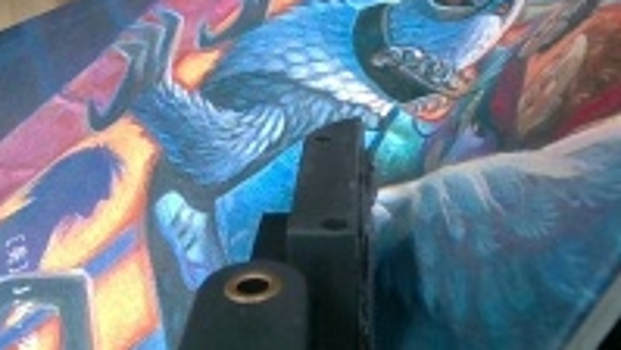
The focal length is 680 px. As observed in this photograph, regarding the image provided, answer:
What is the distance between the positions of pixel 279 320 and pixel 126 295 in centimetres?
4.0

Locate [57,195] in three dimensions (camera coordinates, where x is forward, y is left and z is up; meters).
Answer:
(0.122, 0.043, -0.003)

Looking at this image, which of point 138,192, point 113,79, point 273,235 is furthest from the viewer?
point 113,79

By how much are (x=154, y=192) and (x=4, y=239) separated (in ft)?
0.082

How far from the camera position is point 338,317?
78 millimetres

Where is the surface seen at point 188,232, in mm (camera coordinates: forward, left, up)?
(105, 18, -9)

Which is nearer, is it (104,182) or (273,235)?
(273,235)

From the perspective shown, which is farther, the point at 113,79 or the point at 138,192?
the point at 113,79

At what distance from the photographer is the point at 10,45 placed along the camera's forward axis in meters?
0.170

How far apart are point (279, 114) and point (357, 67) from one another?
0.71 inches

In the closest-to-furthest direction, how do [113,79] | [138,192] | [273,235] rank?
1. [273,235]
2. [138,192]
3. [113,79]

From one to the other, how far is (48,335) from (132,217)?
22 millimetres

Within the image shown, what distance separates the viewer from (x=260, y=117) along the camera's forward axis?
125 mm

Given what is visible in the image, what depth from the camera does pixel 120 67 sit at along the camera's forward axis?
0.502 feet

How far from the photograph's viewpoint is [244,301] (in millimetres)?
69

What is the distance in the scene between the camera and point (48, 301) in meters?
0.101

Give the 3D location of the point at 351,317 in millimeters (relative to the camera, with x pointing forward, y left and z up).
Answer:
(78, -5, -16)

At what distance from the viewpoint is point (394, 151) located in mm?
104

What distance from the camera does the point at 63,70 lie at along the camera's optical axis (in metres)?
0.158

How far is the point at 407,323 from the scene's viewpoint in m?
0.081
